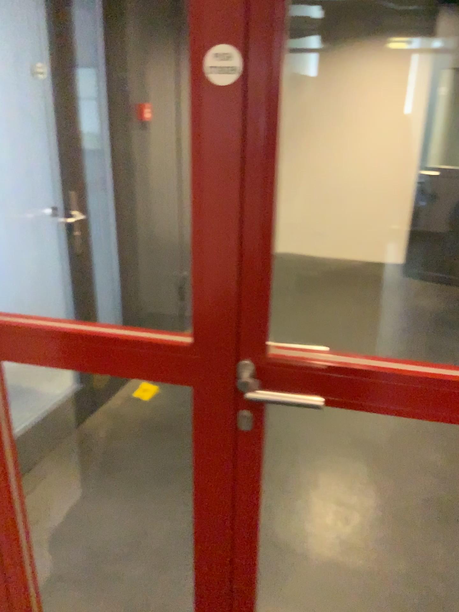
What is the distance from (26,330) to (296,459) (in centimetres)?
166

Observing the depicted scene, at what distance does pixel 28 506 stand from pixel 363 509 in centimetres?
134

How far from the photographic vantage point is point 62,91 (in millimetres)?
2215

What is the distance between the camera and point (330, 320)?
3924 mm

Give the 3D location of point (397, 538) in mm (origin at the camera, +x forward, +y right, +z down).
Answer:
(1981, 646, 915)

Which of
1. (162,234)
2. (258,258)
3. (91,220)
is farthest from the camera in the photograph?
(162,234)

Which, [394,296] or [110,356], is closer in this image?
[110,356]

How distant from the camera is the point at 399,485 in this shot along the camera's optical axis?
2.26 metres

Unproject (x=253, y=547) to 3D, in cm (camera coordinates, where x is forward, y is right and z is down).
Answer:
(117, 6, 56)

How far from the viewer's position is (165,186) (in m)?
2.84

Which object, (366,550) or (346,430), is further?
(346,430)

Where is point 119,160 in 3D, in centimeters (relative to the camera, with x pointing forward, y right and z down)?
(282, -59, -76)

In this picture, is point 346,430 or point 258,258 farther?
point 346,430

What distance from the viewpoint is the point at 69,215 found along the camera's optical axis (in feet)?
7.42

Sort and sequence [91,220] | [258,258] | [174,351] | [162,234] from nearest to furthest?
[258,258] < [174,351] < [91,220] < [162,234]

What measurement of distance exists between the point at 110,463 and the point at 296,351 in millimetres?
1636

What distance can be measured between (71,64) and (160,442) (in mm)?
1766

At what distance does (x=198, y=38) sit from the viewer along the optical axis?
2.66 ft

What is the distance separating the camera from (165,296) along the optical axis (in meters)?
3.04

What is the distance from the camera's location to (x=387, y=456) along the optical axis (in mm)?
2441

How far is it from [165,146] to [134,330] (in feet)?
6.46

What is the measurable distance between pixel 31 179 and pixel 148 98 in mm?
1292

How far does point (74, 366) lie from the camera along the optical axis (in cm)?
110
